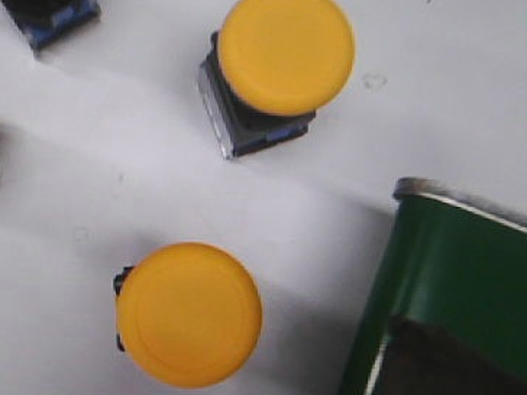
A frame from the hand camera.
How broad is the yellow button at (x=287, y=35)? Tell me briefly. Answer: A grasp on the yellow button at (x=287, y=35) requires a jaw opening of about 38 mm.
